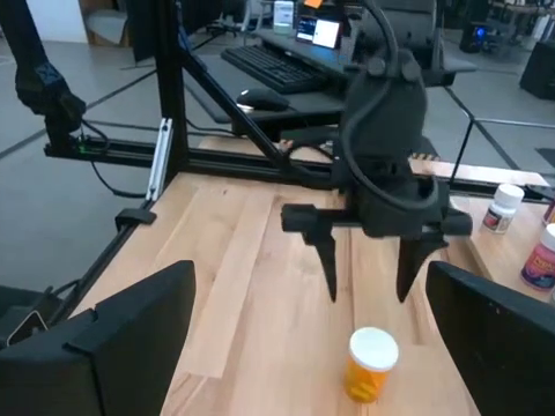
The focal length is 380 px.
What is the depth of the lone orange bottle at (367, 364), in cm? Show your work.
Actual size ≈ 4.3 cm
Endpoints: (346, 362), (392, 367)
Apparent size = √((392 - 346)² + (367 - 362)²) = 46 px
Distance from the camera = focal length × actual size / apparent size = 380 × 4.3 / 46 = 35.5 cm
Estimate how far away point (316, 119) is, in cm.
89.8
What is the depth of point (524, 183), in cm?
76.7
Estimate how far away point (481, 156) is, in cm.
291.0
